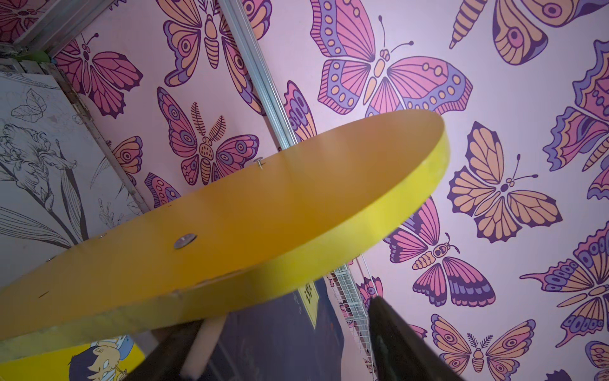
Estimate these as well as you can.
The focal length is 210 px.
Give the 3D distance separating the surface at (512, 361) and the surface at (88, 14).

118.7cm

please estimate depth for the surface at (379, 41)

35.9cm

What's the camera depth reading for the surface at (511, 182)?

40.7cm

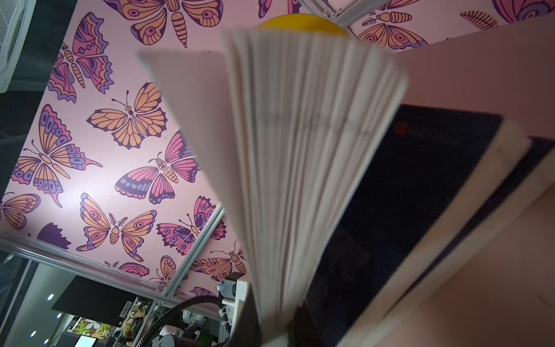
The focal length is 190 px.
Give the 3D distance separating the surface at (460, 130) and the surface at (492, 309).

6.0cm

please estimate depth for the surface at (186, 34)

51.5cm

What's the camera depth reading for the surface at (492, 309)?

6.9cm

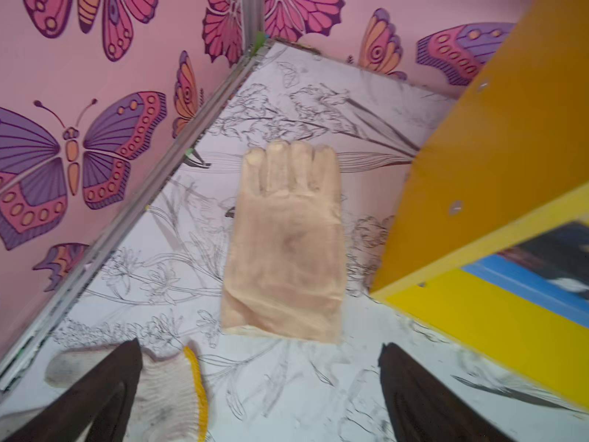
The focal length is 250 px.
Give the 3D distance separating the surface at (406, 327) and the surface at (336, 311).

7.9cm

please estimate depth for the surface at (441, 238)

19.0cm

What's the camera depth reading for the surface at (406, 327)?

28.8cm

